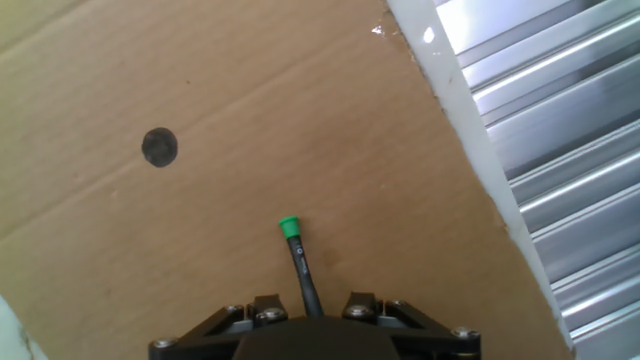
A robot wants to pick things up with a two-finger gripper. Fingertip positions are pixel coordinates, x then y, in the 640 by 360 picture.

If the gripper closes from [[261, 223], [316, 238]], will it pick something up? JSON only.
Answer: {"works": true}

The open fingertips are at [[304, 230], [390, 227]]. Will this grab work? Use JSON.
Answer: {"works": false, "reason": "misses"}

